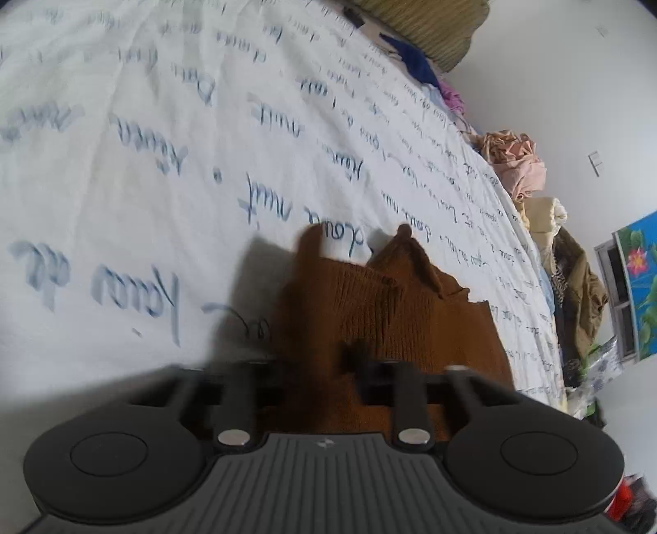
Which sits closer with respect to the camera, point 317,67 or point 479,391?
point 479,391

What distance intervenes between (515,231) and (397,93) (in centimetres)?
50.7

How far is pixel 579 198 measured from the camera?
1.613m

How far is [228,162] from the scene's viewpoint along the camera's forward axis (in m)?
0.143

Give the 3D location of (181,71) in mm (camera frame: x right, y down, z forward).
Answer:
(-84, -118, 137)

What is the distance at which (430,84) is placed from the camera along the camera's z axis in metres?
0.875

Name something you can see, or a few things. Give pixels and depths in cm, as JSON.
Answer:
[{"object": "brown knit garment", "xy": [394, 316], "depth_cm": 18.2}]

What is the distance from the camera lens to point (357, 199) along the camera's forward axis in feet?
0.717

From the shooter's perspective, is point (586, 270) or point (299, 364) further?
point (586, 270)

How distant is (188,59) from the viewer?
5.63 inches

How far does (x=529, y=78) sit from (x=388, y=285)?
2.409m

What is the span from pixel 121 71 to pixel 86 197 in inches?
3.32

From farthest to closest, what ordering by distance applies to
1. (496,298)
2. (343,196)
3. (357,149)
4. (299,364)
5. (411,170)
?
(496,298) → (411,170) → (357,149) → (343,196) → (299,364)

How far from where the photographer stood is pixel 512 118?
1.717 meters

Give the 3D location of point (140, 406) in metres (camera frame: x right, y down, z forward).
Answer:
(-0.049, 0.035, 0.065)

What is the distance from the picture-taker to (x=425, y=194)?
1.118 ft

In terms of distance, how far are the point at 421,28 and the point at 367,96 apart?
1401 millimetres

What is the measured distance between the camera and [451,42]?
1.363 metres
